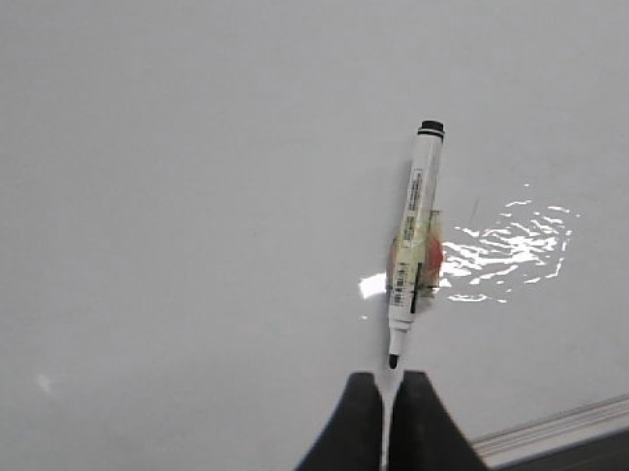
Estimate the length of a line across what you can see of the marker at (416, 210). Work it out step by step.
True size ≈ 13.7 cm
Endpoints: (393, 368), (429, 121)
Size in pixels = √((429 - 393)² + (368 - 121)²) = 250 px
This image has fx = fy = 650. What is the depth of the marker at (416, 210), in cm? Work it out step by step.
Distance from the camera = focal length · true size / size in pixels = 650 · 13.7 / 250 = 35.6 cm
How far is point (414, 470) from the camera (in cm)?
8.4
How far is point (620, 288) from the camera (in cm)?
38.7
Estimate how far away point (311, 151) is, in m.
0.382
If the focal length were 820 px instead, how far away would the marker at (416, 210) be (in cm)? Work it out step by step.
Distance from the camera = focal length · true size / size in pixels = 820 · 13.7 / 250 = 44.9 cm
